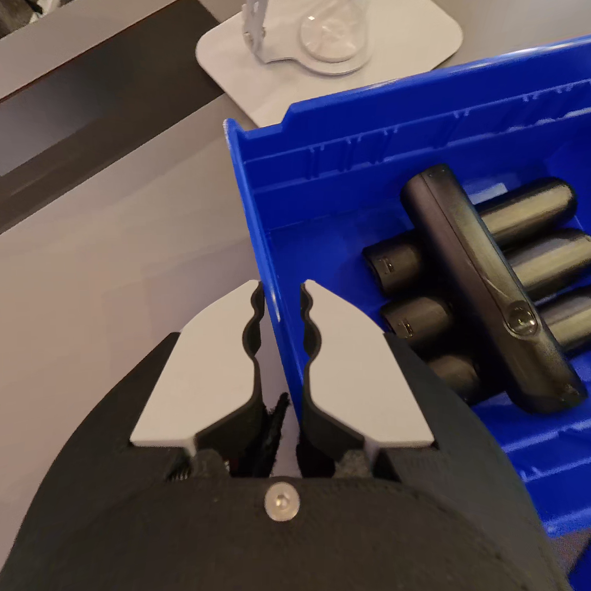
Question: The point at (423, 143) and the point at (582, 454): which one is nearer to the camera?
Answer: The point at (582, 454)

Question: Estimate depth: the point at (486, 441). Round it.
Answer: Around 6cm

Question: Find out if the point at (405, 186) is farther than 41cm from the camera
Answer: No

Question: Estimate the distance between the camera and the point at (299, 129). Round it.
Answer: Around 16cm

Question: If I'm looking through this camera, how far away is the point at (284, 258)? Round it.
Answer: Around 23cm

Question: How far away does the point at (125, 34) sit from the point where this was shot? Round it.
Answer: Around 28cm

